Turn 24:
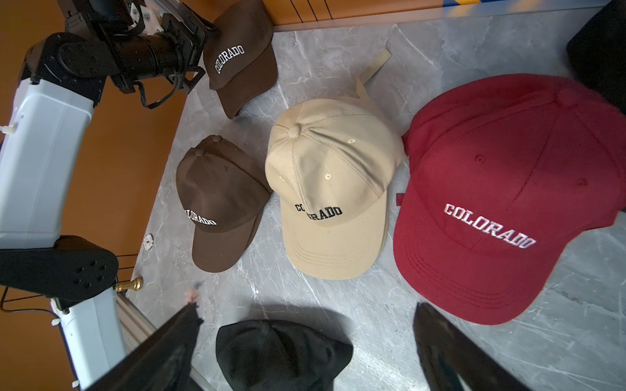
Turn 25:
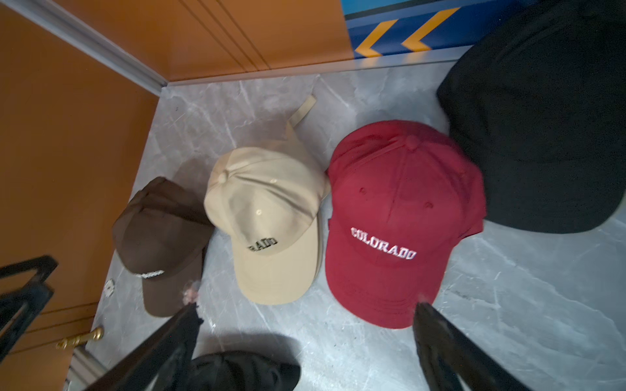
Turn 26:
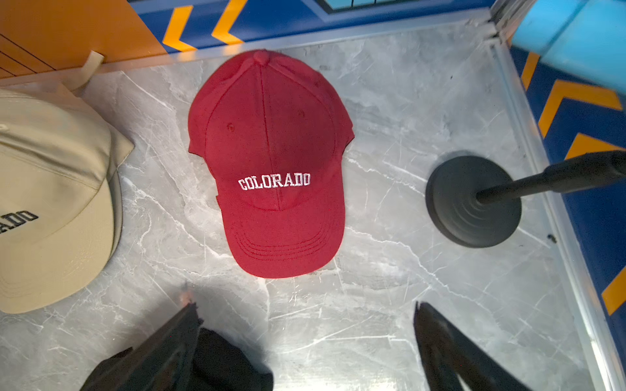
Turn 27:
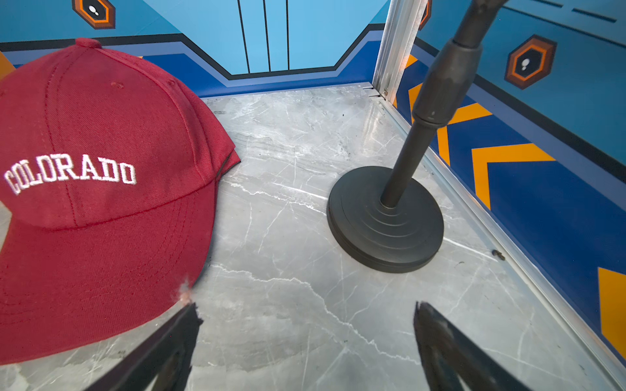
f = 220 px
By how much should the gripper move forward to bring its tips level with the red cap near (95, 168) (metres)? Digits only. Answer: 0.084
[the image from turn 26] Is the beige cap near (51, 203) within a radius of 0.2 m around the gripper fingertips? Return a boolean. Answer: false
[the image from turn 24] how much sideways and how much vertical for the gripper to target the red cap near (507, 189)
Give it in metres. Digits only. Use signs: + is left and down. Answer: [-0.175, -0.003]
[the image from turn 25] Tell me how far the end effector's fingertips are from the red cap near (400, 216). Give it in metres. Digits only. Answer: 0.173
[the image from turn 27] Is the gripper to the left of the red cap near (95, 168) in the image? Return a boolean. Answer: false
